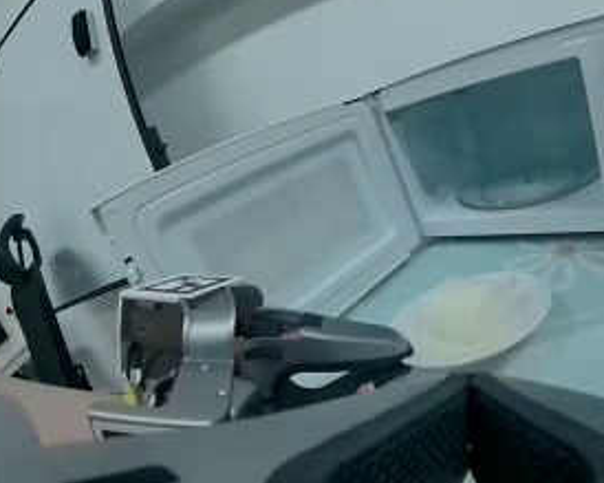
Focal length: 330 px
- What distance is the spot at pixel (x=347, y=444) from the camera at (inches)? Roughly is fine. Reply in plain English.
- The depth is 3 in.
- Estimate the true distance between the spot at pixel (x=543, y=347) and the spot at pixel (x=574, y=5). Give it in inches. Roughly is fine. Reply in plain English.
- Best guess: 34 in.
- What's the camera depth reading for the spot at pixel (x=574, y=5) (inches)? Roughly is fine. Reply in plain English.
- It's roughly 20 in from the lens.
